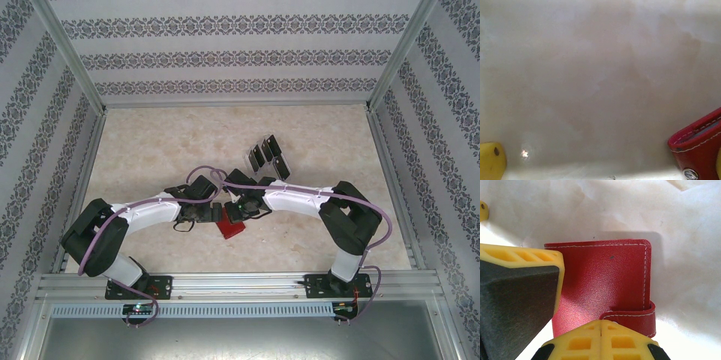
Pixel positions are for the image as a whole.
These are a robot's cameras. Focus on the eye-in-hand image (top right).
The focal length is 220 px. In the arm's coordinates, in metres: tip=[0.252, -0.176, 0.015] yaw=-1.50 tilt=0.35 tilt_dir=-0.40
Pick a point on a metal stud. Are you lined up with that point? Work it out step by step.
Metal stud: at (690, 174)
Where the gripper would land: (608, 147)
Gap right in the picture ≈ 0.036 m
Gap up in the picture ≈ -0.013 m
Picture right, in the arm's axes = (cos(yaw), sin(yaw)) = (cos(-1.50), sin(-1.50)) = (0.071, -0.997)
Picture up, in the arm's axes = (-sin(yaw), cos(yaw)) = (0.997, 0.071)
Move = gap right * picture right + gap up * picture up = 0.036 * (0.071, -0.997) + (-0.013) * (0.997, 0.071) = (-0.010, -0.037) m
New position = tip + move = (0.252, -0.176) + (-0.010, -0.037) = (0.242, -0.213) m
Length of the move = sqrt((-0.010)^2 + (-0.037)^2) = 0.038 m
Lined up (within 0.02 m)? 0.038 >= 0.02, so no
